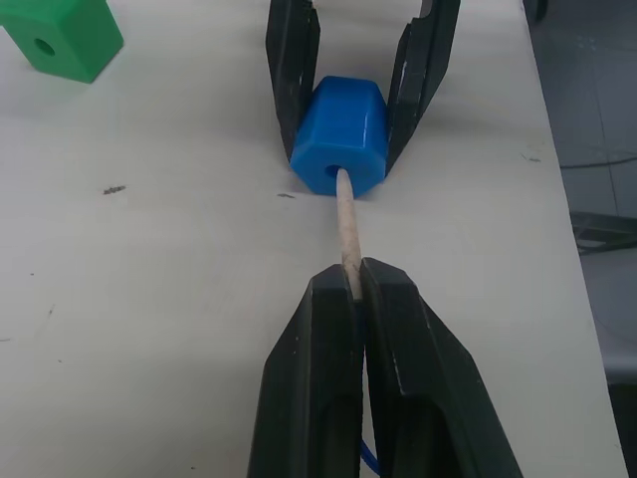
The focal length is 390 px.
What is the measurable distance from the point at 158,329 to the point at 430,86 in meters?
0.117

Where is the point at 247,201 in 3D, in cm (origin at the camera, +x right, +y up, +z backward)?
(-2.5, 1.3, -14.2)

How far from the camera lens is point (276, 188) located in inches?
5.69

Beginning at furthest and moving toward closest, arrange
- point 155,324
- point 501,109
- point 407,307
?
1. point 501,109
2. point 155,324
3. point 407,307

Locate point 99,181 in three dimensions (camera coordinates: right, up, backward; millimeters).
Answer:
(-82, 21, -147)

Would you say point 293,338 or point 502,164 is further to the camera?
point 502,164

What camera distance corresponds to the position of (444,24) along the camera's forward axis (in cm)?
12.5

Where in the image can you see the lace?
(344, 223)

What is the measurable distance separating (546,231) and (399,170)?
0.190 feet

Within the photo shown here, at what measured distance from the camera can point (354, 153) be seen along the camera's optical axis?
4.78 inches

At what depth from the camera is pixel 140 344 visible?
0.117 metres

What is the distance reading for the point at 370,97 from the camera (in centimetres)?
12.7

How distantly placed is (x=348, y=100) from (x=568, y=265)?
9.5 cm

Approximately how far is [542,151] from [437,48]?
0.068 m

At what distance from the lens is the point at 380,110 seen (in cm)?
13.3

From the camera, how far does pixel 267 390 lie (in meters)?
0.063

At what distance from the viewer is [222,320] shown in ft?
0.401
